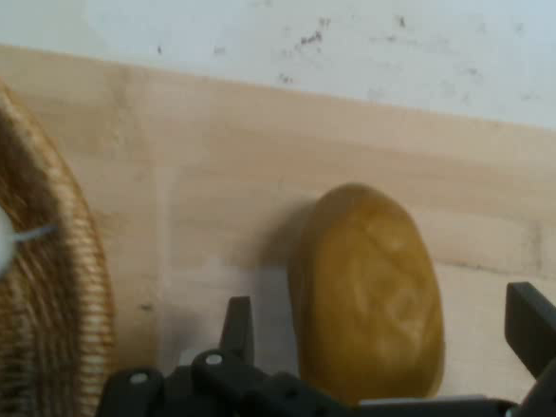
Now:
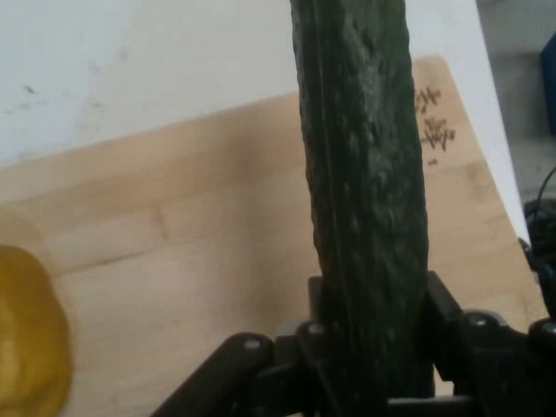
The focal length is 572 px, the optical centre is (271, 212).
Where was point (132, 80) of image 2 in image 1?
[524, 58]
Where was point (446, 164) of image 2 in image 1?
out of view
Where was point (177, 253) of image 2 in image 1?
[548, 291]
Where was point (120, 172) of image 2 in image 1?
[502, 163]
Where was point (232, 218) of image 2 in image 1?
out of view
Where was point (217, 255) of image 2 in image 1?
out of view
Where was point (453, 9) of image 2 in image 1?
out of view
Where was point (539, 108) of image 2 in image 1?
out of view
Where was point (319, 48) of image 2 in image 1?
out of view
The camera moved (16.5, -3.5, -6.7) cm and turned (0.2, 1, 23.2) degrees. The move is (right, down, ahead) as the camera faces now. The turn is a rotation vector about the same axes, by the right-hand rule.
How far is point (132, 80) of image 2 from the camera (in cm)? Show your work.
Same point in image 1: (524, 58)
Lens distortion: small
With the camera's turn undone = (524, 58) rotated by (-0.2, -1, -23.2) degrees = (432, -23)
Parallax in x = 432 - 132 = 300 px
Pixels from centre = 432 - 271 = 161 px
Depth = (focal length * move right - pixels from centre * move ahead) / parallax = (572 * 16.5 - 161 * (-6.7)) / 300 = (9438 - (-1078.7)) / 300 = 10516.7 / 300 = 35.1 cm
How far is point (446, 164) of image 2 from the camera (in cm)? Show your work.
Same point in image 1: out of view, so can't triangulate
Depth ~ 31.8 cm
